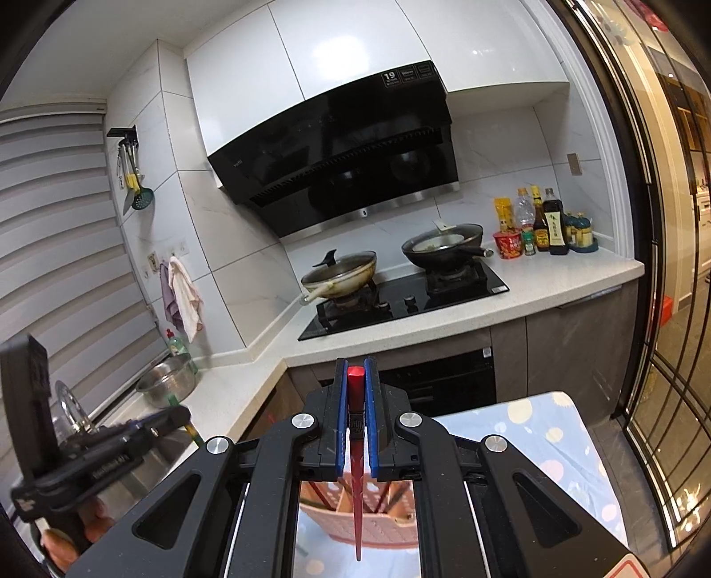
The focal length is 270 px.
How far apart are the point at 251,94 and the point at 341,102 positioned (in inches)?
14.59

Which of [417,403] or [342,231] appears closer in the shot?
[417,403]

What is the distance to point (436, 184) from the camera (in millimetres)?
1084

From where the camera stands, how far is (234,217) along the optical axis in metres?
1.038

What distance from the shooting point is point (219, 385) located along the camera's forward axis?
2.755 ft

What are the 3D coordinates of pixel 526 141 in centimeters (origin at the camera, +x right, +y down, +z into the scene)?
(81.1, -75.3, 97.6)

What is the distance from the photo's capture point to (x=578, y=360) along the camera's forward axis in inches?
28.50

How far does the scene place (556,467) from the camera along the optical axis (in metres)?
0.292

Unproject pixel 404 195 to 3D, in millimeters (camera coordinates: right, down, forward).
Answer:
(204, -450, 1135)

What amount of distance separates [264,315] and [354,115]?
2.782 feet

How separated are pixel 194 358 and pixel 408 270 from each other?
1070mm

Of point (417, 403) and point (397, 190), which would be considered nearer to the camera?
point (417, 403)

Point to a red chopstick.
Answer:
(357, 489)

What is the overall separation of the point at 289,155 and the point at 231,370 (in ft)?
2.689

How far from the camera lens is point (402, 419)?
76 millimetres

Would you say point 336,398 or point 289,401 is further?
point 289,401

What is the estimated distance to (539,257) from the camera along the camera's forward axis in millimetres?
943

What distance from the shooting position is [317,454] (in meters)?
0.068
